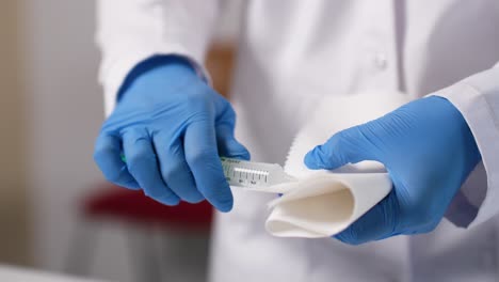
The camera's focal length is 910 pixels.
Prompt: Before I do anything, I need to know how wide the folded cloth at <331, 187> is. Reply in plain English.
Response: A grasp on the folded cloth at <331, 187> requires a jaw opening of about 8.0 cm.

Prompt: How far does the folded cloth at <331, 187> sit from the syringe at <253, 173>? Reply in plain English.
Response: In the real scene, the syringe at <253, 173> and the folded cloth at <331, 187> are separated by 7.6 cm, point to point.

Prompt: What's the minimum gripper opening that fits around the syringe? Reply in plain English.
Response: The true width of the syringe is 2.0 cm.

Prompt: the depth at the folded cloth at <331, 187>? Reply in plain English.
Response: The distance between the camera and the folded cloth at <331, 187> comes out to 68.8 cm.

